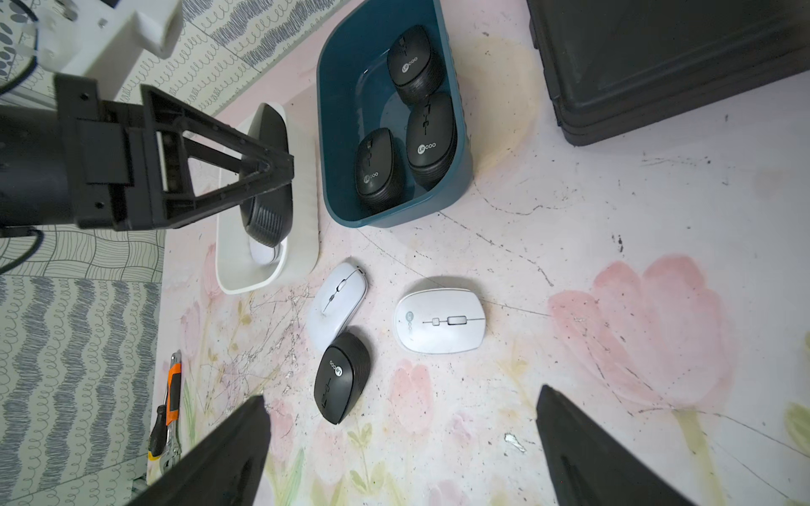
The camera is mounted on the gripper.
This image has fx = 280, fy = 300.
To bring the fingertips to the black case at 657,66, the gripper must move 15 cm right, 10 cm up and 14 cm forward.
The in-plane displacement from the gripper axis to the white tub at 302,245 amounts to 13 cm left and 7 cm down.
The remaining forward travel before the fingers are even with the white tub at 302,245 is 26 cm.
